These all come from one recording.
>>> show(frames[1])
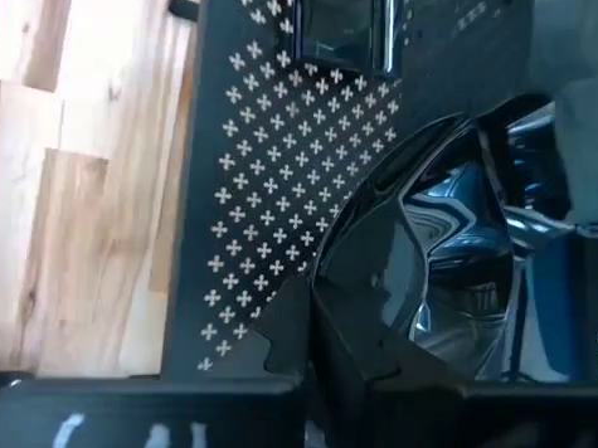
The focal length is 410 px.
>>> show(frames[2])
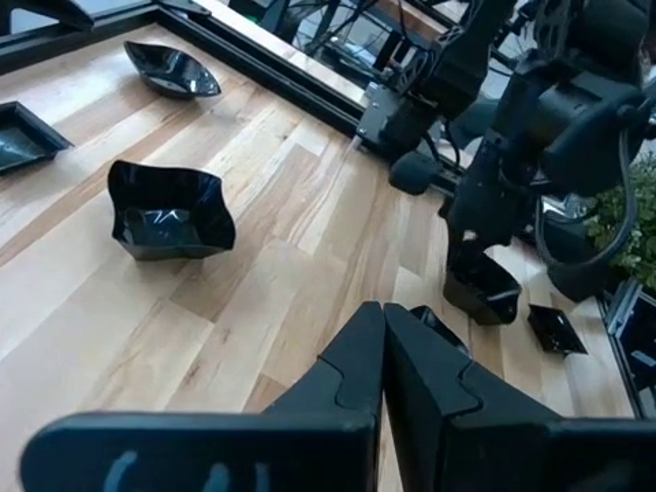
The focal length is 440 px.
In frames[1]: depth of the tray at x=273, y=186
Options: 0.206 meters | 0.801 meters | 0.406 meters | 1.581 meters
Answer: 0.206 meters
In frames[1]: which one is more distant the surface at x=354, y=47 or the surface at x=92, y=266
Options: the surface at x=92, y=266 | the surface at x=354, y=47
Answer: the surface at x=92, y=266
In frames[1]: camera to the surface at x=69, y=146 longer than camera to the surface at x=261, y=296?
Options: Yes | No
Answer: Yes
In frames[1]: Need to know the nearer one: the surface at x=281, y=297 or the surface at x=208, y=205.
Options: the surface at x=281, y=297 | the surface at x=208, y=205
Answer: the surface at x=281, y=297
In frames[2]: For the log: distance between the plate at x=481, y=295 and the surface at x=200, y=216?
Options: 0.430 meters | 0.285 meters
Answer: 0.285 meters
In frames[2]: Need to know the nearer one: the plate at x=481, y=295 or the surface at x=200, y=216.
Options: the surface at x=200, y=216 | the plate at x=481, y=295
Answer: the surface at x=200, y=216
